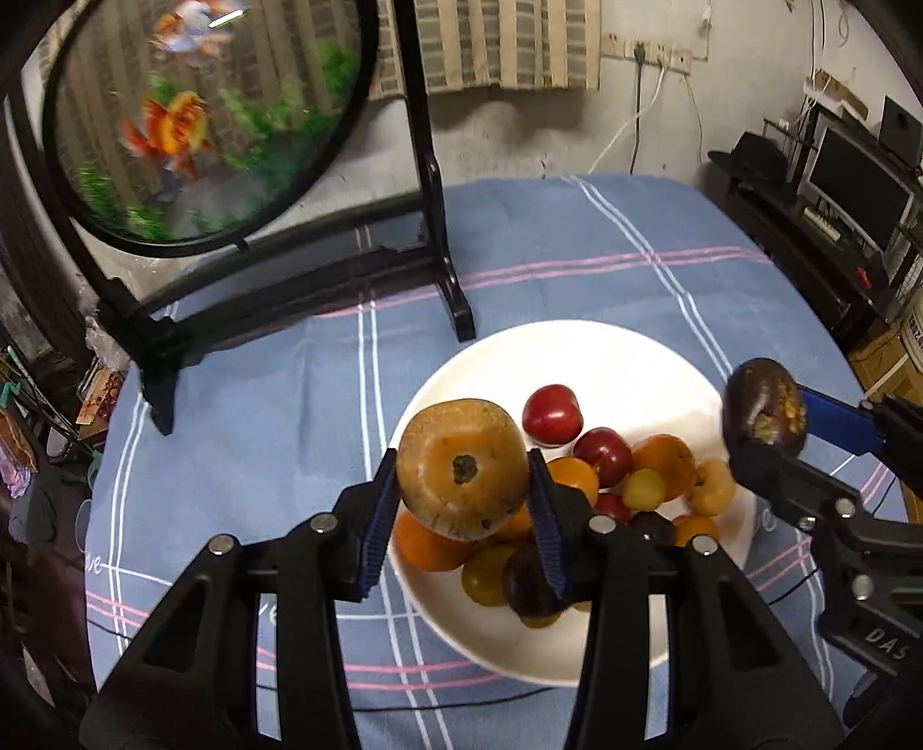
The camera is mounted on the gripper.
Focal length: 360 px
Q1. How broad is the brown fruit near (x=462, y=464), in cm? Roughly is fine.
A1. 4cm

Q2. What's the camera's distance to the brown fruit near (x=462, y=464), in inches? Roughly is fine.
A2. 4in

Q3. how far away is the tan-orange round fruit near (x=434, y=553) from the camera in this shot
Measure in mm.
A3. 171mm

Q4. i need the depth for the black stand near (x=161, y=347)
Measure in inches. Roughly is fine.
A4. 11in

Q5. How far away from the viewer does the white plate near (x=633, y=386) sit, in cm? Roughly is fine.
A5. 25cm

